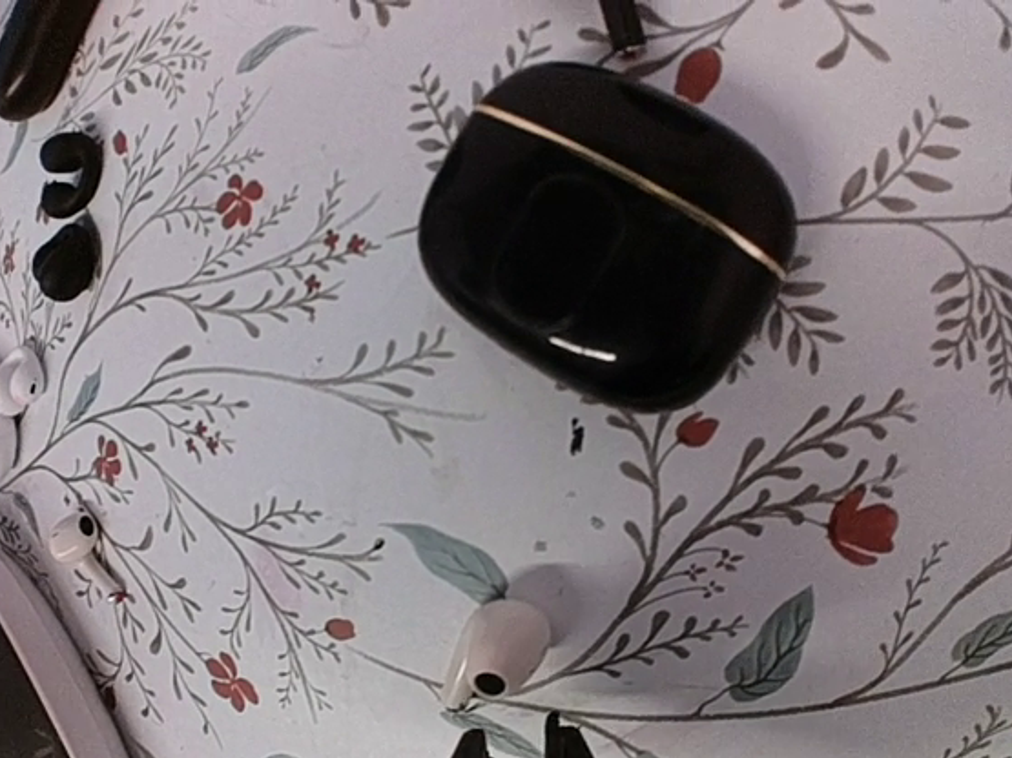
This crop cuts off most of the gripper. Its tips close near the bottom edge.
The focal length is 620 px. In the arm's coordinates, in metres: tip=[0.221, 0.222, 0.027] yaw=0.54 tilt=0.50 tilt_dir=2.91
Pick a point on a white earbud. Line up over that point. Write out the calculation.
White earbud: pixel (502, 645)
Going straight down, the gripper lands at: (556, 696)
Offset right in the image: about -0.007 m
Offset up in the image: about 0.014 m
Image right, in the arm's axes = (cos(yaw), sin(yaw)) = (cos(0.54), sin(0.54)) = (0.858, 0.514)
Image up, in the arm's axes = (-sin(yaw), cos(yaw)) = (-0.514, 0.858)
Move = offset right * image right + offset up * image up = -0.007 * (0.858, 0.514) + 0.014 * (-0.514, 0.858) = (-0.013, 0.008) m
Goal = tip + move = (0.221, 0.222) + (-0.013, 0.008) = (0.208, 0.230) m
Length of the move = sqrt((-0.013)^2 + 0.008^2) = 0.015 m
Already lined up (within 0.02 m)? 0.015 < 0.02, so yes
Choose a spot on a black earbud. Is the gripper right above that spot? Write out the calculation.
Black earbud: pixel (68, 153)
Going straight down, the gripper lands at: (556, 696)
Offset right in the image: about -0.143 m
Offset up in the image: about 0.135 m
Image right, in the arm's axes = (cos(yaw), sin(yaw)) = (cos(0.54), sin(0.54)) = (0.858, 0.514)
Image up, in the arm's axes = (-sin(yaw), cos(yaw)) = (-0.514, 0.858)
Move = offset right * image right + offset up * image up = -0.143 * (0.858, 0.514) + 0.135 * (-0.514, 0.858) = (-0.192, 0.042) m
Goal = tip + move = (0.221, 0.222) + (-0.192, 0.042) = (0.029, 0.264) m
Length of the move = sqrt((-0.192)^2 + 0.042^2) = 0.197 m
Lined up (within 0.02 m)? 0.197 >= 0.02, so no
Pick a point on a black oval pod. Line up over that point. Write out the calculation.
Black oval pod: pixel (44, 31)
Going straight down, the gripper lands at: (556, 696)
Offset right in the image: about -0.163 m
Offset up in the image: about 0.185 m
Image right, in the arm's axes = (cos(yaw), sin(yaw)) = (cos(0.54), sin(0.54)) = (0.858, 0.514)
Image up, in the arm's axes = (-sin(yaw), cos(yaw)) = (-0.514, 0.858)
Move = offset right * image right + offset up * image up = -0.163 * (0.858, 0.514) + 0.185 * (-0.514, 0.858) = (-0.235, 0.075) m
Goal = tip + move = (0.221, 0.222) + (-0.235, 0.075) = (-0.014, 0.297) m
Length of the move = sqrt((-0.235)^2 + 0.075^2) = 0.247 m
Already lined up (within 0.02 m)? 0.247 >= 0.02, so no
